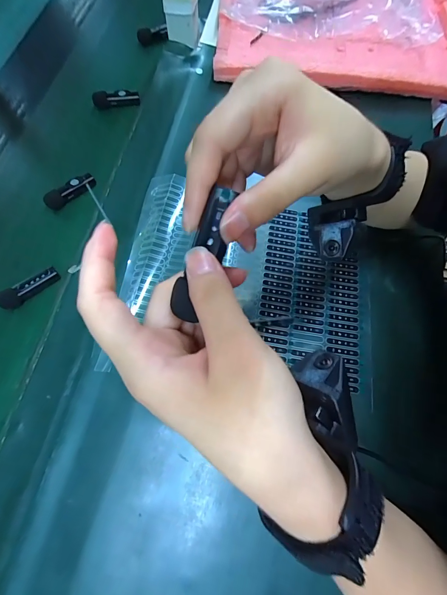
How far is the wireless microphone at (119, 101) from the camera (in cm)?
41.9
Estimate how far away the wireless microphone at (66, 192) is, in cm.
36.0
